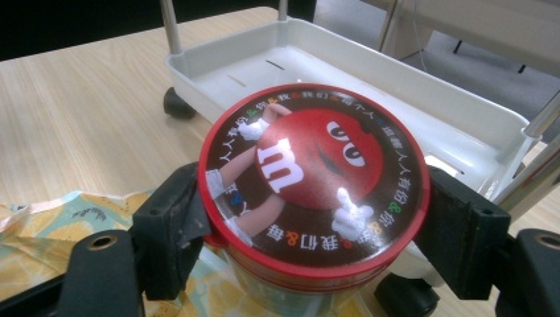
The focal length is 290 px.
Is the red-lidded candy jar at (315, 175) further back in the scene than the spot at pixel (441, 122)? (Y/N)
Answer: N
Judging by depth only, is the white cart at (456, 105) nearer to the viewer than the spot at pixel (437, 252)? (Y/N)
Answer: N
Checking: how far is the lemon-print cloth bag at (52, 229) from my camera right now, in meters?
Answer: Maybe 0.183 meters.
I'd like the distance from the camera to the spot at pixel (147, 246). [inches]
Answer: Somewhere near 2.6 inches.
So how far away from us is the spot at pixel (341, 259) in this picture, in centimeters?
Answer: Looks like 6.7 centimeters.
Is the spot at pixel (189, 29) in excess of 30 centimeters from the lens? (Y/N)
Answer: Y
